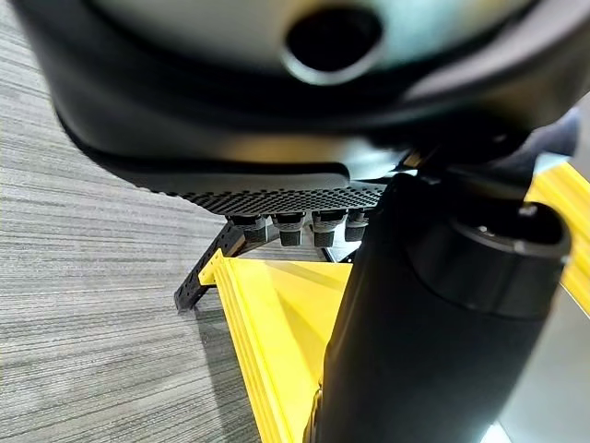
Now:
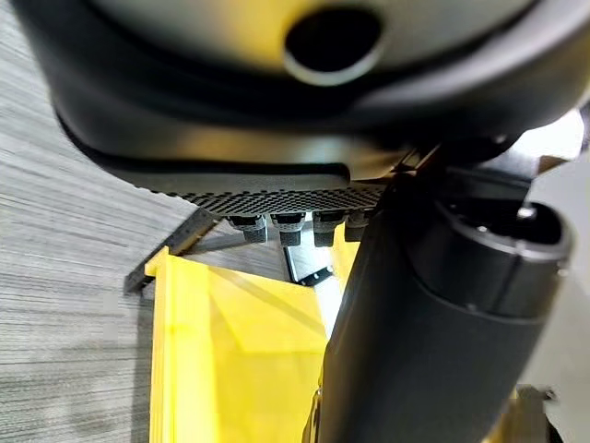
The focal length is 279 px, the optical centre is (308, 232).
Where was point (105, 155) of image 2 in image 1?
on the gripper
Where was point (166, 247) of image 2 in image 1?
[219, 250]
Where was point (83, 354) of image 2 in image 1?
[158, 383]
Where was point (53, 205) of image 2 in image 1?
[78, 234]
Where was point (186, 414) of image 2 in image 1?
[304, 424]
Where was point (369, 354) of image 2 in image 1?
on the gripper
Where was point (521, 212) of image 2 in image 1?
on the gripper
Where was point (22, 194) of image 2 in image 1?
[43, 229]
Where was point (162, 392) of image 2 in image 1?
[273, 406]
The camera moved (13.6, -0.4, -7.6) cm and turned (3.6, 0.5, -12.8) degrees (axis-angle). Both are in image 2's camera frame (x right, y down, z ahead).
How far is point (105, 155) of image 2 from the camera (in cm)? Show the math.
In image 1: it moves with the camera, so can't triangulate
Depth ≈ 5.8 cm
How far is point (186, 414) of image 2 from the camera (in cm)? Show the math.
In image 1: (304, 424)
Lens distortion: small
With the camera's turn undone = (304, 424) rotated by (-3.6, -0.5, 12.8) degrees = (255, 445)
Shift in x = 255 - 186 = 69 px
Pixels from centre = 255 - 308 = -53 px
Depth = (focal length × move right - pixels from centre × move ahead) / shift = (279 × 13.6 - (-53) × (-7.6)) / 69 = (3794.4 - 402.8) / 69 = 3391.6 / 69 = 49.2 cm
